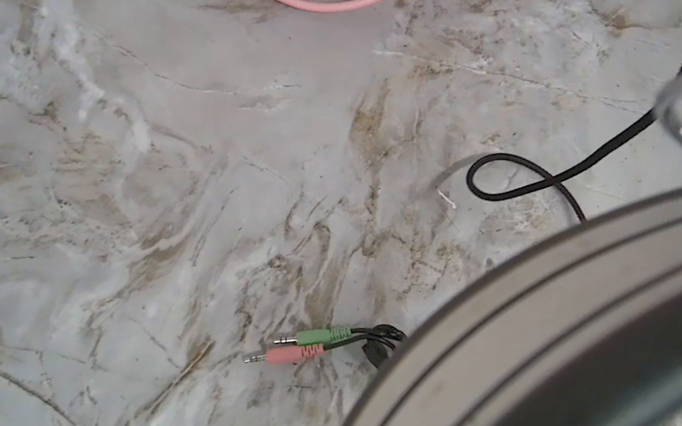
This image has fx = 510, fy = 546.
Find out if the surface at 573,162 is farther than 20 cm from the camera
yes

Quick one: depth of the surface at 220,104? Report lengths in cm. Answer in a sentence.
It's roughly 35.8 cm from the lens.

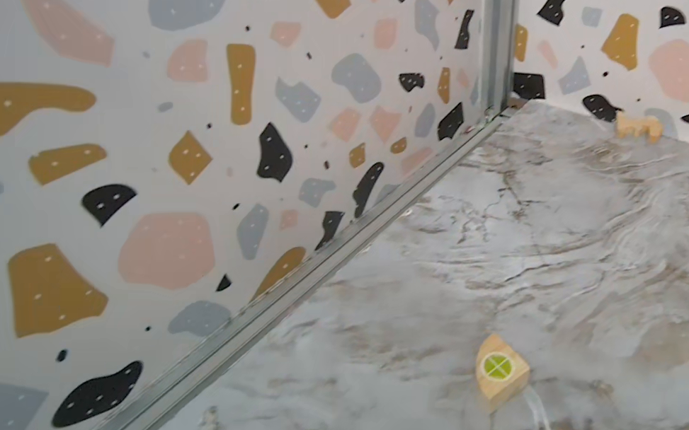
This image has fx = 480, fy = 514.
Find out if the surface at 605,59 is farther than 24 cm from the camera
yes

Quick one: depth of the back wall seen at 680,67? Report lengths in cm. Answer in a sentence.
It's roughly 42.7 cm from the lens.

